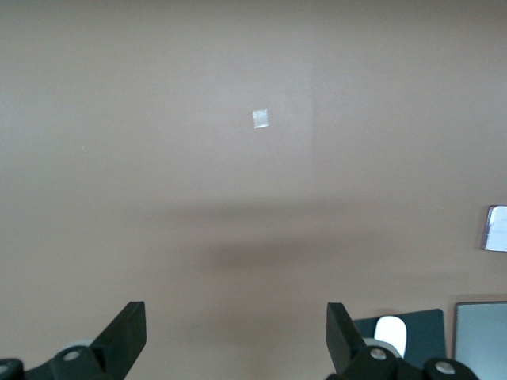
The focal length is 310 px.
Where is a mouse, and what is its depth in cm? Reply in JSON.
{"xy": [387, 333], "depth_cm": 58.0}
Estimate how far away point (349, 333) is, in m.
0.12
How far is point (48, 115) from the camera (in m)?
0.55
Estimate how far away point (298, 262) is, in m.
0.58
